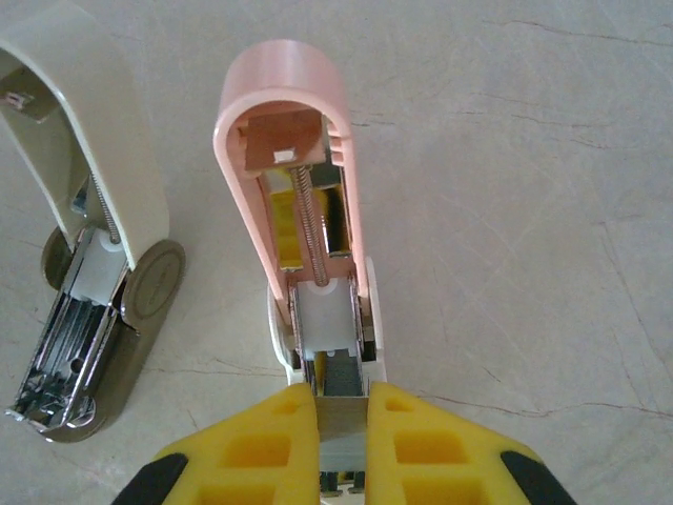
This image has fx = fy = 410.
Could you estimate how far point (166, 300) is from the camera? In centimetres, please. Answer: roughly 12.2cm
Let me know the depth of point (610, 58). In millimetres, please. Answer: roughly 129mm
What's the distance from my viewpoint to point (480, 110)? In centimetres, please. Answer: roughly 12.9cm
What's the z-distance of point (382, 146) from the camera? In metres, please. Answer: roughly 0.130m
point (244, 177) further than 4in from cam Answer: no
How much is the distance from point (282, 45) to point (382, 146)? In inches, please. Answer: roughly 2.8in
